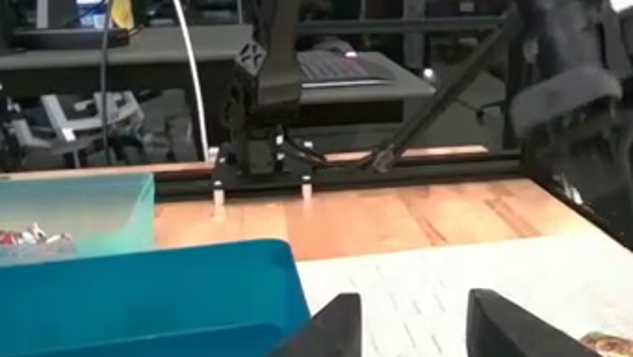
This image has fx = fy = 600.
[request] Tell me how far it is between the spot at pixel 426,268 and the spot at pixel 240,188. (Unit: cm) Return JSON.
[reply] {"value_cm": 30.1}
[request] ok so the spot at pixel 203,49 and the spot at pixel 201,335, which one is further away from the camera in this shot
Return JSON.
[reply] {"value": "spot at pixel 203,49"}
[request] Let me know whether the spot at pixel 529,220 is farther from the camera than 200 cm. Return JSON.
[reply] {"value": false}
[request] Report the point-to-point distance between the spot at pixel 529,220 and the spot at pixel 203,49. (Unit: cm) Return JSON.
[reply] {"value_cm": 69.7}
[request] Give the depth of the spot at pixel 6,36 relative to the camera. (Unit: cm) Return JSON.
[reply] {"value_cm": 113.0}
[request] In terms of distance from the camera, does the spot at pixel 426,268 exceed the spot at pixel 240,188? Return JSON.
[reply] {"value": false}
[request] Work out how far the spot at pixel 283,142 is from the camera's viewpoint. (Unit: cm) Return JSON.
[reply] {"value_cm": 77.9}
